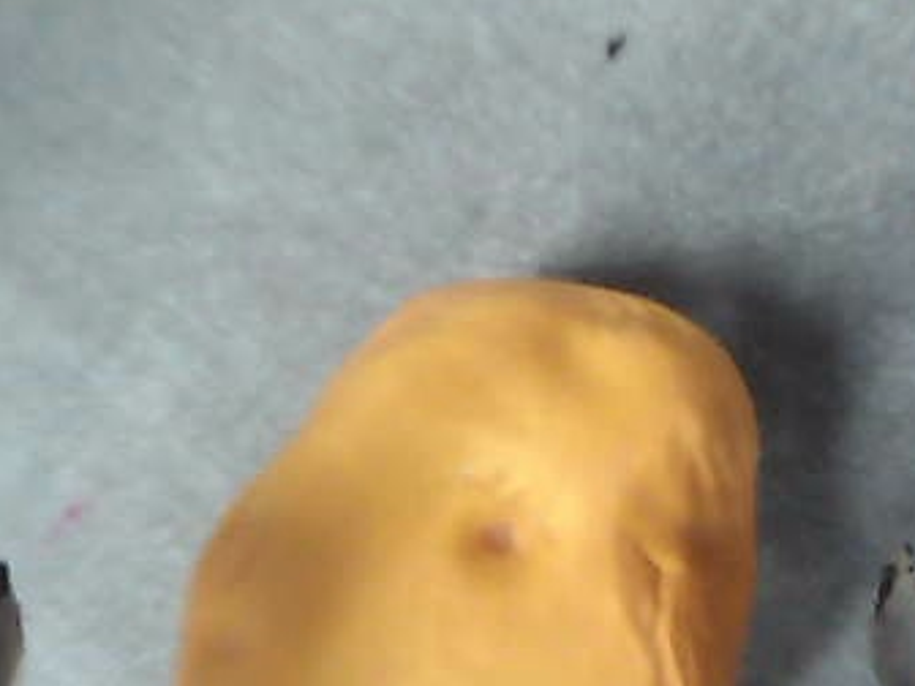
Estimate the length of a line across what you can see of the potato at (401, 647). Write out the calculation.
Real size ≈ 6.2 cm
Endpoints: (184, 641), (742, 657)
Size in the image = sqrt((742 - 184)^2 + (657 - 641)^2) = 558 px
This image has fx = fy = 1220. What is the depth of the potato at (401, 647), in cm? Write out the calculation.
Depth = focal length * real size / size in the image = 1220 * 6.2 / 558 = 13.6 cm
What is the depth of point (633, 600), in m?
0.124
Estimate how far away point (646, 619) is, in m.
0.125
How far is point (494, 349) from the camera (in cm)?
13.3
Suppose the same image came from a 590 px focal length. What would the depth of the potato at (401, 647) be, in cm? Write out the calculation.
Depth = focal length * real size / size in the image = 590 * 6.2 / 558 = 6.6 cm
